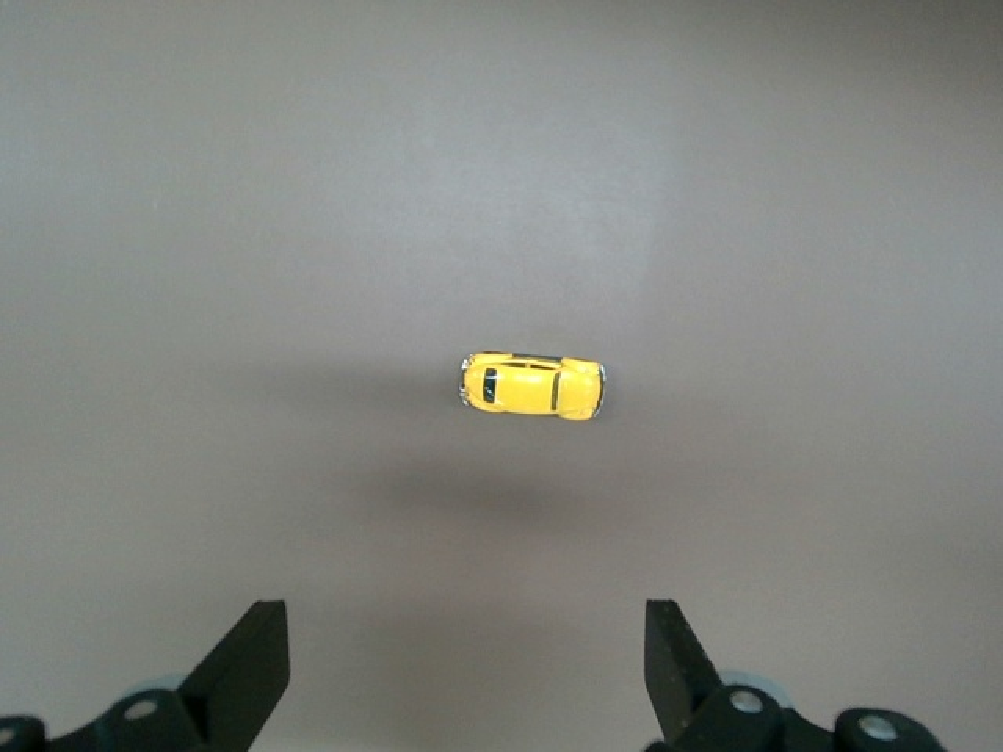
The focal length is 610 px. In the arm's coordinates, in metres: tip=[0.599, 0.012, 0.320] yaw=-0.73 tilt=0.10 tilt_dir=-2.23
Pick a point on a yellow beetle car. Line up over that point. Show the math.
Yellow beetle car: pixel (499, 383)
Going straight down, the gripper lands at: (489, 393)
Error right in the image ≈ 0.008 m
Error up in the image ≈ 0.008 m
Image right, in the arm's axes = (cos(yaw), sin(yaw)) = (cos(-0.73), sin(-0.73)) = (0.745, -0.667)
Image up, in the arm's axes = (-sin(yaw), cos(yaw)) = (0.667, 0.745)
Move = error right · image right + error up · image up = 0.008 · (0.745, -0.667) + 0.008 · (0.667, 0.745) = (0.011, 0.001) m
New position = tip + move = (0.599, 0.012) + (0.011, 0.001) = (0.610, 0.013) m
Distance to move = √(0.011² + 0.001²) = 0.011 m
Lined up already (within 0.02 m)? 0.011 < 0.02, so yes
